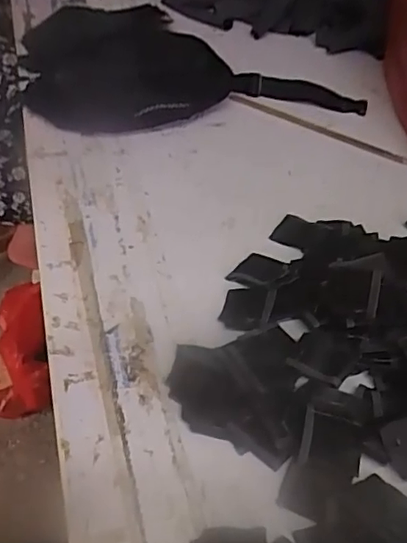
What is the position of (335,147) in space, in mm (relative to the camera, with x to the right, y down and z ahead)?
(182, -165, 797)

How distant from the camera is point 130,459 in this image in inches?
16.63

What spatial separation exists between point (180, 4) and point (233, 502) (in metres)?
0.954

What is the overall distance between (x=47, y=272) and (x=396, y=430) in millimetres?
368

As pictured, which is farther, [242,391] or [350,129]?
[350,129]

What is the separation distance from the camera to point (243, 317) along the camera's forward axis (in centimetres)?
52.0

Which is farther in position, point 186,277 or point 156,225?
point 156,225

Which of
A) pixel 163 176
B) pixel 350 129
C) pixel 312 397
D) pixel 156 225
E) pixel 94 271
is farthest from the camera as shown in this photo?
pixel 350 129

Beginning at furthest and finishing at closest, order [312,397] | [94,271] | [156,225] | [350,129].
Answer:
[350,129] > [156,225] > [94,271] > [312,397]

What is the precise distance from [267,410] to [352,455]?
75 millimetres

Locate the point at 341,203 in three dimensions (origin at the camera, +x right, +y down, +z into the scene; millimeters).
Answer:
(164, -76, 674)

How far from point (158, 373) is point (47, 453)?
0.890 metres

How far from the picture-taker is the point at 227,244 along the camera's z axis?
0.616 m

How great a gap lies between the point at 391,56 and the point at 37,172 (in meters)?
0.581

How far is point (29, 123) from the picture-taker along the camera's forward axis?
30.78 inches

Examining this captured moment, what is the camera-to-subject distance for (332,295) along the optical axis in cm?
52.0

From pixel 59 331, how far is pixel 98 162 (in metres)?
0.284

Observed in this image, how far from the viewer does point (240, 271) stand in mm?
579

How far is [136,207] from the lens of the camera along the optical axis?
66.0cm

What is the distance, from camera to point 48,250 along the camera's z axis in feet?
1.962

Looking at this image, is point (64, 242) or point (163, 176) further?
point (163, 176)

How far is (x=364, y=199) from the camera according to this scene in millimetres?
684

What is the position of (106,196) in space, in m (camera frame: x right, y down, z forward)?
(-0.112, -0.082, 0.669)
